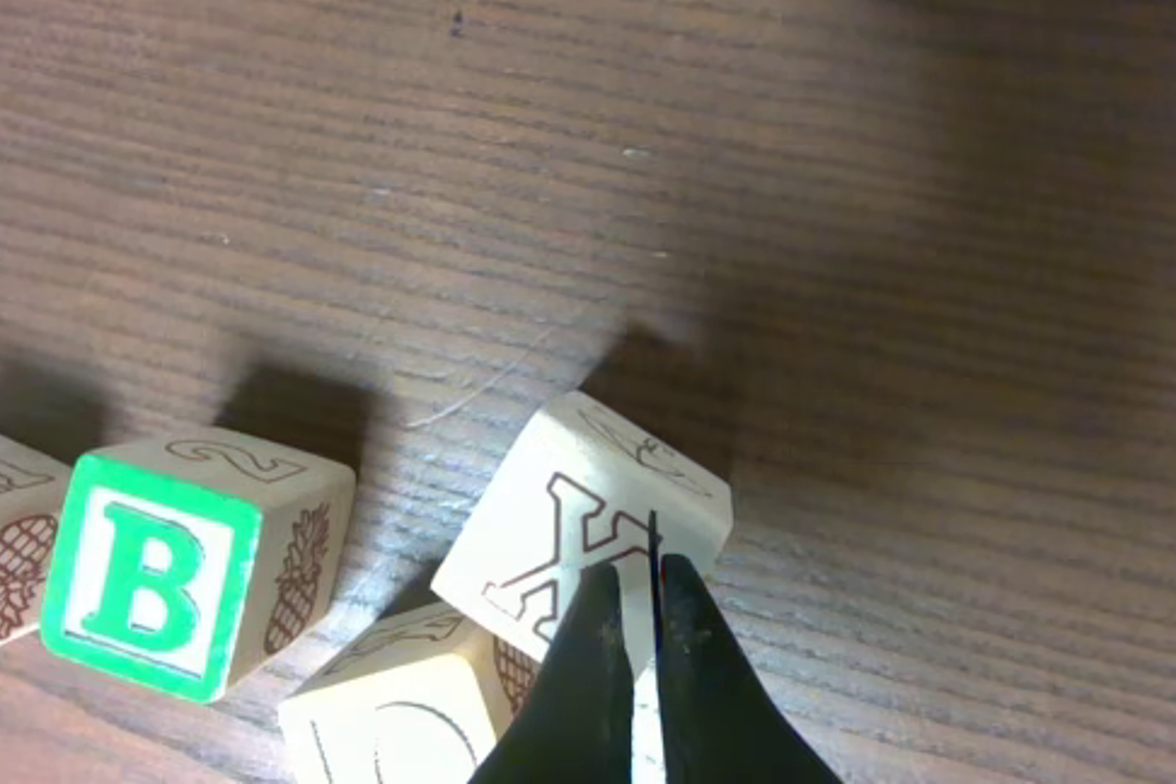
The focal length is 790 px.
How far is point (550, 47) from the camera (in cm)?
13.3
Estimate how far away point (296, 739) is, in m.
0.108
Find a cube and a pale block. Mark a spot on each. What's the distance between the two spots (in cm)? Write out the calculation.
Cube: at (204, 514), depth ≈ 10.9 cm
Pale block: at (581, 482), depth ≈ 10.3 cm
Offset in the image plane ≈ 5.3 cm
Depth offset = 10.9 - 10.3 = 0.6 cm
Straight-line distance = √(offset in the image plane² + depth offset²) = √(5.3² + 0.6²) = 5.3 cm
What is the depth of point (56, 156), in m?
0.145
